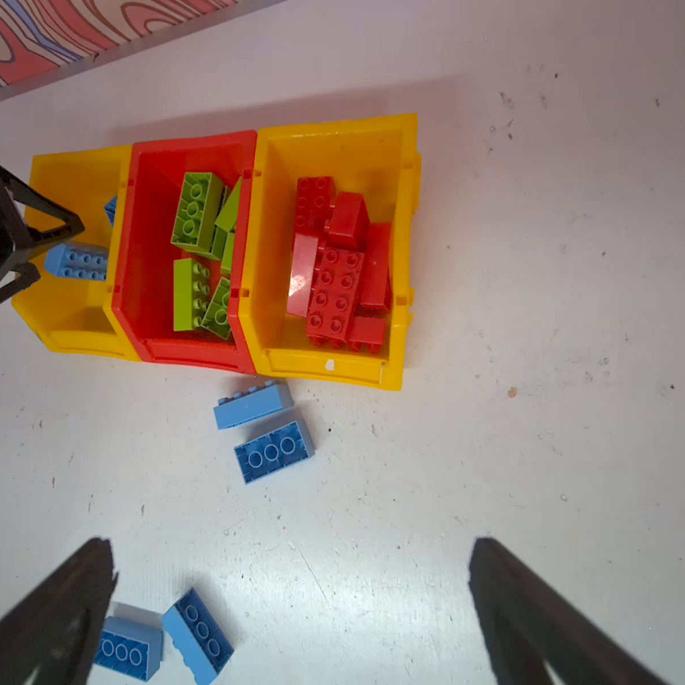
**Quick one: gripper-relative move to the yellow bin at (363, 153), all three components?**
The fingertips need to go 6.2 centimeters to the right, 7.5 centimeters up and 26.2 centimeters forward.

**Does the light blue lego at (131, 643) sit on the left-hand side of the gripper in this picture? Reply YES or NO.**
YES.

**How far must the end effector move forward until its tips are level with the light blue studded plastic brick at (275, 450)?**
Roughly 19.8 centimeters.

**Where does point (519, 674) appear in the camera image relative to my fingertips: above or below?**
In the camera image, point (519, 674) is below the fingertips.

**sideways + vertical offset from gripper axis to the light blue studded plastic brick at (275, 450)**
Aligning the claw with the light blue studded plastic brick at (275, 450) in the end effector's frame takes 0.7 centimeters to the left and 14.4 centimeters down.

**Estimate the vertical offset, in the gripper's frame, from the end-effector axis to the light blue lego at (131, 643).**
In the end effector's frame, the vertical correction needed to align with the light blue lego at (131, 643) is 31.1 centimeters down.

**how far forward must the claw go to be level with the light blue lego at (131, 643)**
About 14.2 centimeters along the axis.

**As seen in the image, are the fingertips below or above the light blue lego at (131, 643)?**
In the image, the fingertips are above the light blue lego at (131, 643).

